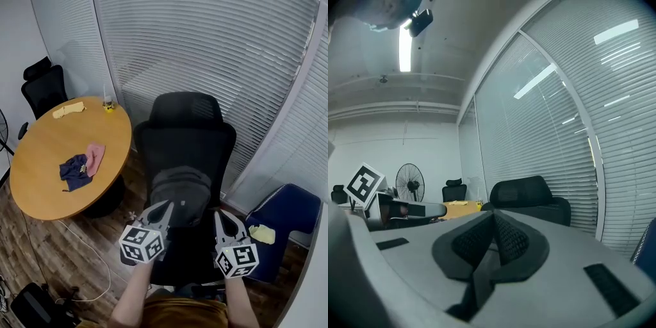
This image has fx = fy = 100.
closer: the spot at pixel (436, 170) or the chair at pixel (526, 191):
the chair at pixel (526, 191)
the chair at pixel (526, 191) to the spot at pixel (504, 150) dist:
0.44 metres
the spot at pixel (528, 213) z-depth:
0.47 metres
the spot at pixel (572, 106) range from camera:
0.36 metres
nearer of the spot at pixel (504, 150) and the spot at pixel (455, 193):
the spot at pixel (504, 150)
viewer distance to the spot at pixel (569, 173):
0.42 metres
